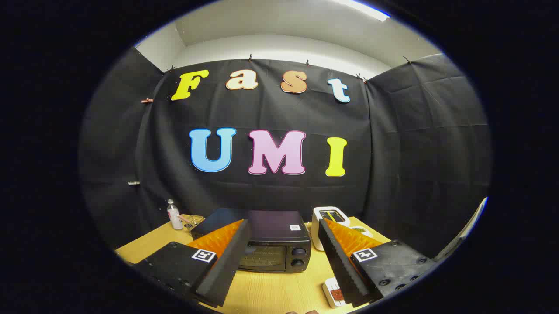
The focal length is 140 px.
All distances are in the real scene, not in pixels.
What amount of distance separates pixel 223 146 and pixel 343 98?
997 millimetres

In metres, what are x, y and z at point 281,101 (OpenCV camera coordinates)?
(-0.016, -0.475, 0.882)

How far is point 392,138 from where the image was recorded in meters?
0.888

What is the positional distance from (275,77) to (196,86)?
23.75 inches

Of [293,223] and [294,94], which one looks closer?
[293,223]

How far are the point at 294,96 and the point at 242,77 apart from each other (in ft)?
1.364

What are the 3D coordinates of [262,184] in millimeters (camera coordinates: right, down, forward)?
(-128, 152, 849)

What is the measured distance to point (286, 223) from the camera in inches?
15.26

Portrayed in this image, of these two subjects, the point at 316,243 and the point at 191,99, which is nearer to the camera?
the point at 316,243

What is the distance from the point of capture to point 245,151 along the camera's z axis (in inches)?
32.97

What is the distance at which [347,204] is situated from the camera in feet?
3.127

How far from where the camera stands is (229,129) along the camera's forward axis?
2.689ft

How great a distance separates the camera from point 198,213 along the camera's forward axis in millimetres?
761

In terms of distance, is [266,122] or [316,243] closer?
[316,243]

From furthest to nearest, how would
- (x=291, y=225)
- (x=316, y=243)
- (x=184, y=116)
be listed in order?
(x=184, y=116) → (x=316, y=243) → (x=291, y=225)

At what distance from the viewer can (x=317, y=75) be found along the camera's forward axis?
948mm

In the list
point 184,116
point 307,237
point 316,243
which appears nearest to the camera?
point 307,237

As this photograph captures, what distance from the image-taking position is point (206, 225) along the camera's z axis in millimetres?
332

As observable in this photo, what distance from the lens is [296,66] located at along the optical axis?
3.003 feet

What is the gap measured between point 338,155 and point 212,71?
1.213m

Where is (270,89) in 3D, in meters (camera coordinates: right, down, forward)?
(-0.093, -0.586, 0.868)

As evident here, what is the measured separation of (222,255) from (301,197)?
852 millimetres

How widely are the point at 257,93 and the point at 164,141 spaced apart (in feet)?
2.442
